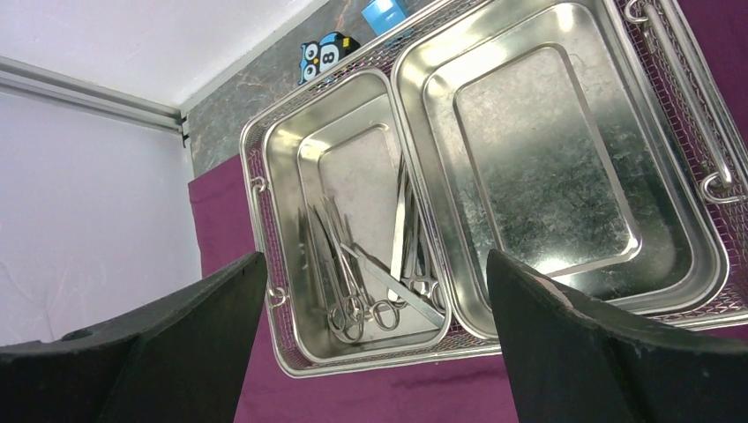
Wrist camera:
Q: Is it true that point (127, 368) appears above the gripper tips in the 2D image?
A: Nope.
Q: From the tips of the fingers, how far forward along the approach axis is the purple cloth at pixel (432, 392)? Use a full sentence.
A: In the gripper's forward direction, the gap from the tips to the purple cloth at pixel (432, 392) measures 8 millimeters.
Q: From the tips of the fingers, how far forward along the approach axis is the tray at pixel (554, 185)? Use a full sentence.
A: In the gripper's forward direction, the gap from the tips to the tray at pixel (554, 185) measures 115 millimeters.
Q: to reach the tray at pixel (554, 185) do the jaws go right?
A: yep
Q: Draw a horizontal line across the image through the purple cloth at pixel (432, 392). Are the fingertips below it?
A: Nope.
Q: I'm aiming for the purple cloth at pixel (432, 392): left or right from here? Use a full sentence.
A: To bring the tool in line with the purple cloth at pixel (432, 392), nudge it right.
